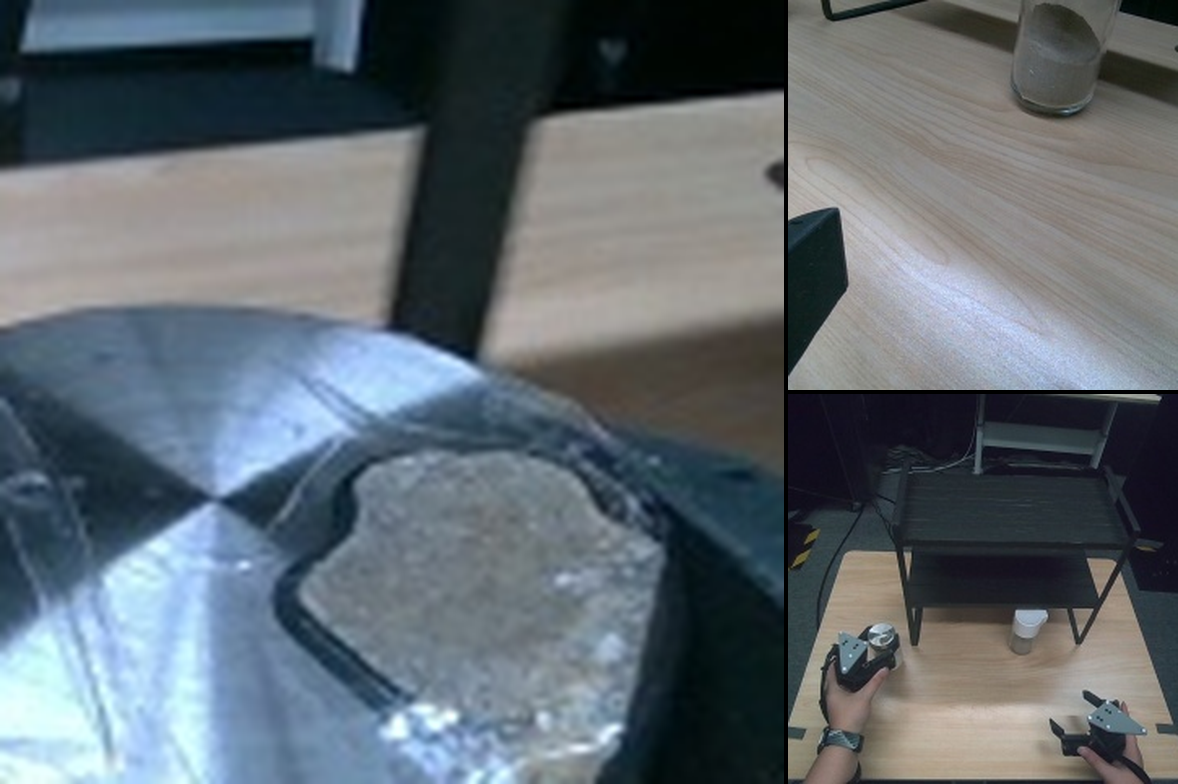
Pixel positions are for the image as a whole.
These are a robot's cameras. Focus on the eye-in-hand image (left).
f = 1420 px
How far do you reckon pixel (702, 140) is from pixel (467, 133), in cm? 29.7
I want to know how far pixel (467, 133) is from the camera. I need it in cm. 12.4
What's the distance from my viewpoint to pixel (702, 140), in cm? 40.8
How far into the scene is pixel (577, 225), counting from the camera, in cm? 33.1
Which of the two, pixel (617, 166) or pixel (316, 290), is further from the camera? pixel (617, 166)
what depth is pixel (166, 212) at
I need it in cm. 30.4
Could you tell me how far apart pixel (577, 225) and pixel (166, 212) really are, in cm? 9.1
